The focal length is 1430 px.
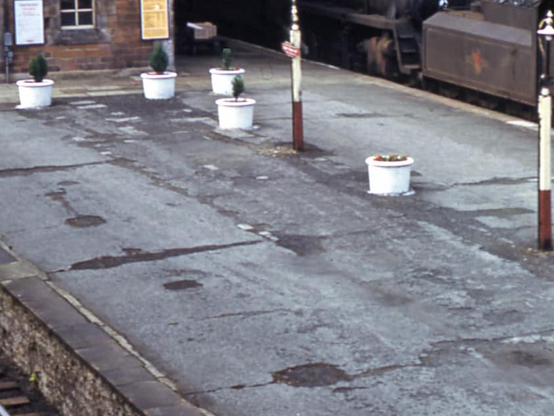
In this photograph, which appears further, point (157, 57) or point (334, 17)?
point (334, 17)

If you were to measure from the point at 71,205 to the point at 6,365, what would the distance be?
10.6 ft

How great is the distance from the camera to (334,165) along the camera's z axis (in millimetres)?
19354

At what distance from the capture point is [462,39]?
24.9 meters

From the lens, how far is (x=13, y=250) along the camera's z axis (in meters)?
15.4

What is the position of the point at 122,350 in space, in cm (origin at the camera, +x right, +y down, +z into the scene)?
(-127, 117, 1198)

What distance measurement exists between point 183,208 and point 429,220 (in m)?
2.97

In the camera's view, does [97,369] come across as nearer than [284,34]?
Yes

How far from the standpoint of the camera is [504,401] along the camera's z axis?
35.1ft

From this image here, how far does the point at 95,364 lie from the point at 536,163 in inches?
366

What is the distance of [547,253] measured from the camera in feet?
47.9

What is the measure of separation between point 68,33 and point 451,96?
7.38 meters

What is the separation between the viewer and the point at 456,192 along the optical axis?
17.5 m

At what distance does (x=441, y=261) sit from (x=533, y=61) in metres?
8.96

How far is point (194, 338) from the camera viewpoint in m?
12.4

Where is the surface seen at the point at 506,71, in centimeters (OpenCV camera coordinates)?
(379, -225, 2340)

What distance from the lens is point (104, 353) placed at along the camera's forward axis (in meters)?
11.9

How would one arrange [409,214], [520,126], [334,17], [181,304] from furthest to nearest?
1. [334,17]
2. [520,126]
3. [409,214]
4. [181,304]

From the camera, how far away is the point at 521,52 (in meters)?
22.9

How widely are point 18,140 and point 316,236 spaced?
744cm

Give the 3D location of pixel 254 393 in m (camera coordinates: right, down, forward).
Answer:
(-0.17, 1.42, 11.07)

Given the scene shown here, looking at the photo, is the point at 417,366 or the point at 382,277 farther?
the point at 382,277

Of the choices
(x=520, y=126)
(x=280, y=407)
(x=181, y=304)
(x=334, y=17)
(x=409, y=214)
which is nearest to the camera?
(x=280, y=407)
